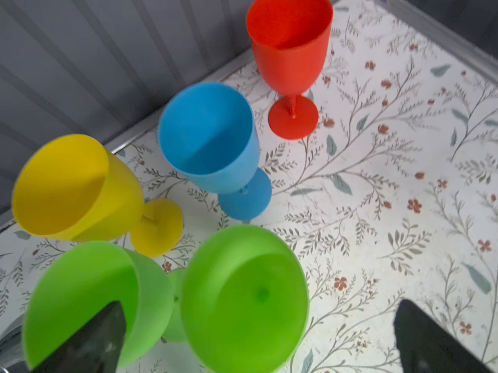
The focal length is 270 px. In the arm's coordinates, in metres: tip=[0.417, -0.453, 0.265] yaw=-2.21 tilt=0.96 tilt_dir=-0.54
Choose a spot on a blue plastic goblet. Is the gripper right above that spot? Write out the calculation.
Blue plastic goblet: at (207, 137)
Where the gripper would land: (276, 316)
Offset right in the image ≈ -0.069 m
Offset up in the image ≈ 0.157 m
Image right, in the arm's axes = (cos(yaw), sin(yaw)) = (cos(-2.21), sin(-2.21)) = (-0.597, -0.803)
Image up, in the arm's axes = (-sin(yaw), cos(yaw)) = (0.803, -0.597)
Move = offset right × image right + offset up × image up = -0.069 × (-0.597, -0.803) + 0.157 × (0.803, -0.597) = (0.167, -0.038) m
Goal = tip + move = (0.417, -0.453) + (0.167, -0.038) = (0.584, -0.491) m
Length of the move = √(0.167² + (-0.038)²) = 0.171 m
Lined up (within 0.02 m)? 0.171 ≥ 0.02, so no
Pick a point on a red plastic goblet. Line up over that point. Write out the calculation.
Red plastic goblet: at (292, 14)
Where the gripper would land: (276, 316)
Offset right in the image ≈ 0.029 m
Offset up in the image ≈ 0.272 m
Image right, in the arm's axes = (cos(yaw), sin(yaw)) = (cos(-2.21), sin(-2.21)) = (-0.597, -0.803)
Image up, in the arm's axes = (-sin(yaw), cos(yaw)) = (0.803, -0.597)
Move = offset right × image right + offset up × image up = 0.029 × (-0.597, -0.803) + 0.272 × (0.803, -0.597) = (0.201, -0.186) m
Goal = tip + move = (0.417, -0.453) + (0.201, -0.186) = (0.618, -0.639) m
Length of the move = √(0.201² + (-0.186)²) = 0.274 m
Lined up already (within 0.02 m)? 0.274 ≥ 0.02, so no
